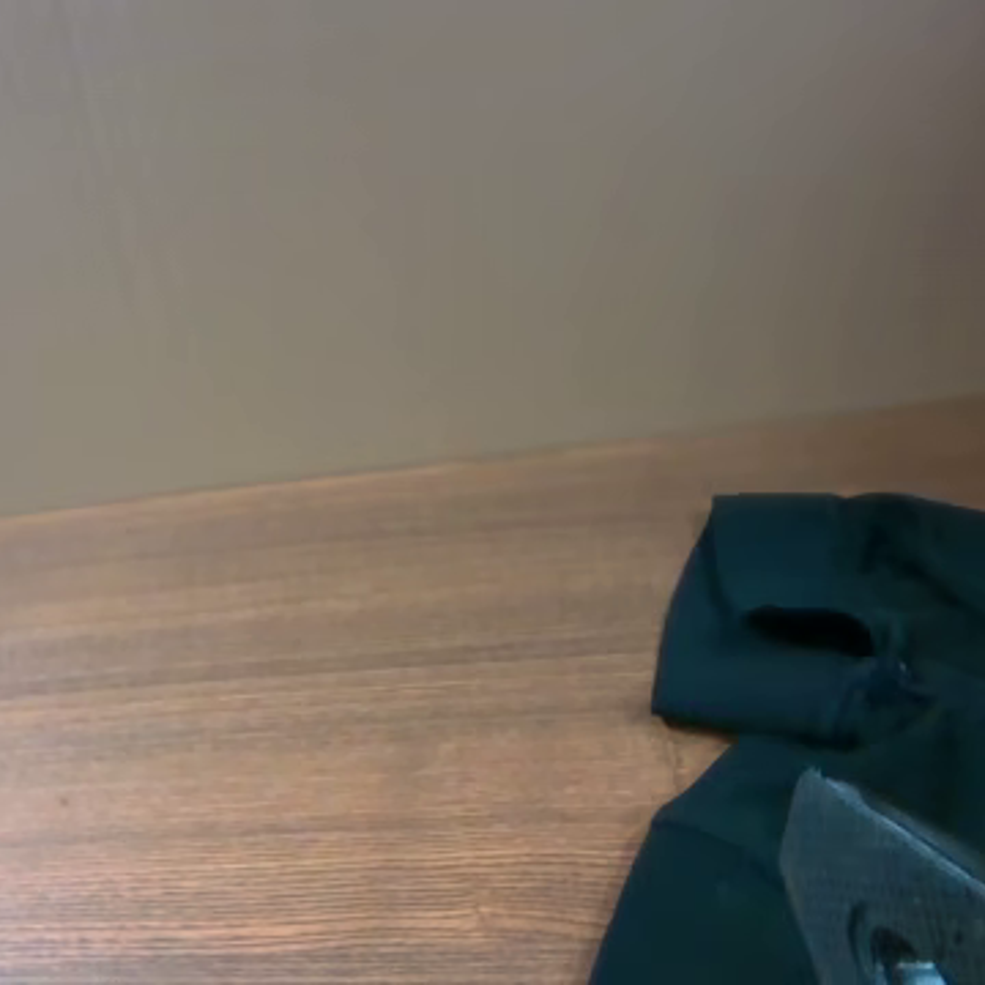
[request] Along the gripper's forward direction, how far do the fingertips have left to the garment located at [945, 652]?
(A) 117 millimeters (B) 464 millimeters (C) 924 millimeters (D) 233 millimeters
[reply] D
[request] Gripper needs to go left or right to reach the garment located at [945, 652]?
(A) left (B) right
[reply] B
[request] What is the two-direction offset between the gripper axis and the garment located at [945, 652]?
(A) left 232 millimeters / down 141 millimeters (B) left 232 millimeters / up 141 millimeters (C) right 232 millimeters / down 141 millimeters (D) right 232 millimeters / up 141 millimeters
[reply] C
